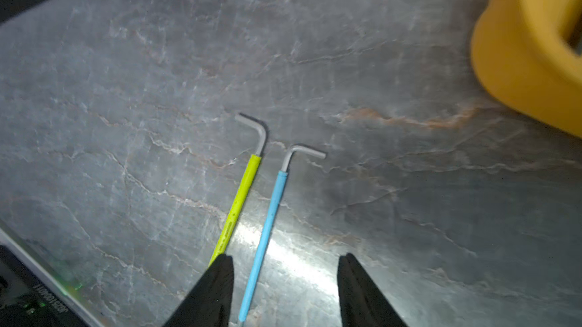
In the gripper's frame, the yellow storage box @ (515, 60)'s up/down displacement from the approach line is 0.07 metres up.
The lateral move that lines the hand up with the yellow storage box @ (515, 60) is 0.10 metres right.
The straight-line distance between the gripper tips and the sky-blue hex key @ (266, 224) is 0.07 metres.
The off-center distance of the lime hex key @ (239, 210) from the gripper centerline is 0.03 metres left.
The yellow storage box @ (515, 60) sits 0.10 metres from the camera.
The approach-axis offset between the TCP and the lime hex key @ (239, 210) is 0.07 metres.
